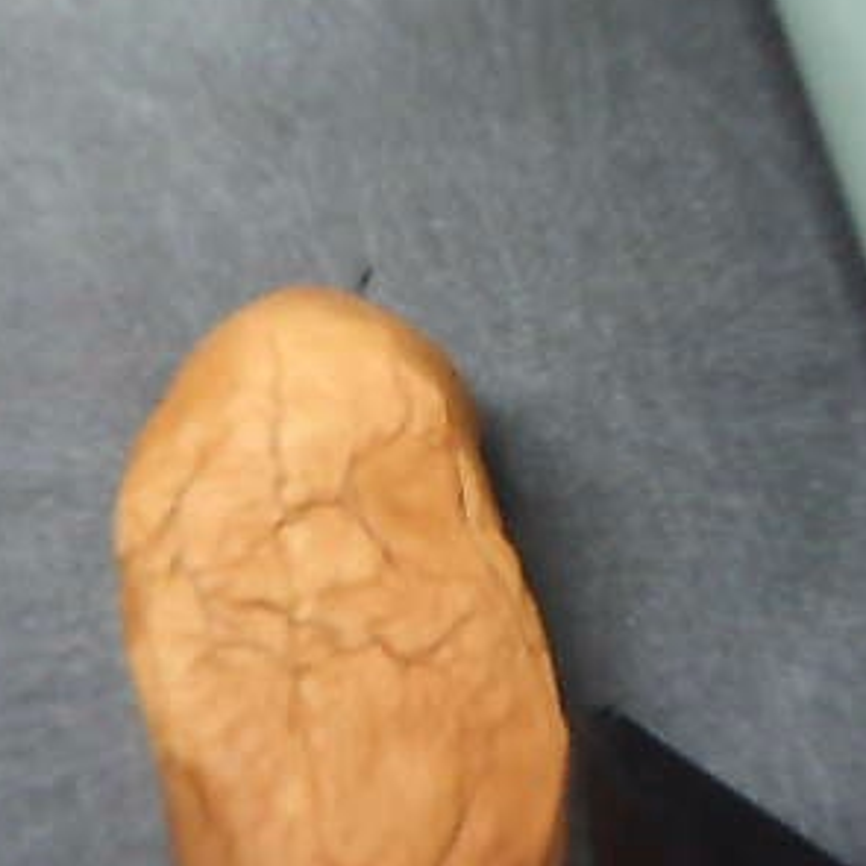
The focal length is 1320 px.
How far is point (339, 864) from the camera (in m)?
0.14
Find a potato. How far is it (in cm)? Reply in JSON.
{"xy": [336, 638], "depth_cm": 14.8}
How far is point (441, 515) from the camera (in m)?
0.15
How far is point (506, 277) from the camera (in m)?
0.21
